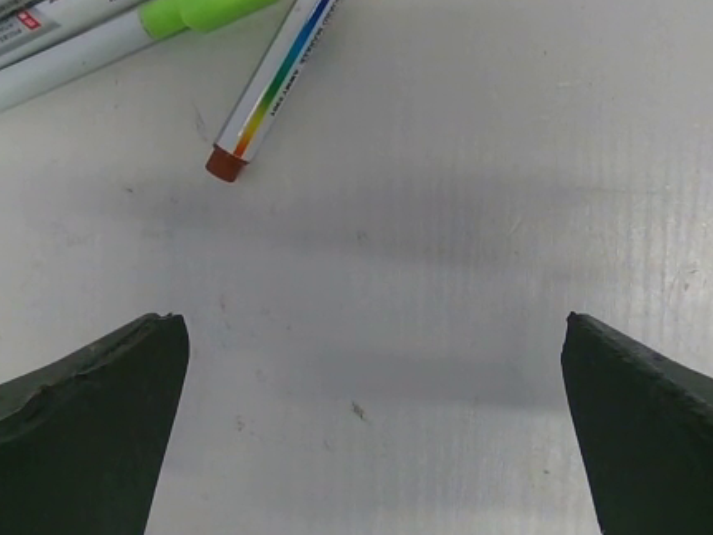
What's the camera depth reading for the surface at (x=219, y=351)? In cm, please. 18.6 cm
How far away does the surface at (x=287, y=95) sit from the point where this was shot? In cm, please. 17.0 cm
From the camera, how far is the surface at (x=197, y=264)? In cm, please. 18.4 cm
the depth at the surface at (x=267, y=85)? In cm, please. 16.5 cm
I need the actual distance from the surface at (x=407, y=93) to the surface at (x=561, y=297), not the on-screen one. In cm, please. 6.7 cm
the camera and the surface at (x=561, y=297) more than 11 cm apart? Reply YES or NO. YES
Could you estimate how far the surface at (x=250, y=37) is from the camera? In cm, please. 17.4 cm
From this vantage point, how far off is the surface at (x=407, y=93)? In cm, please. 16.9 cm
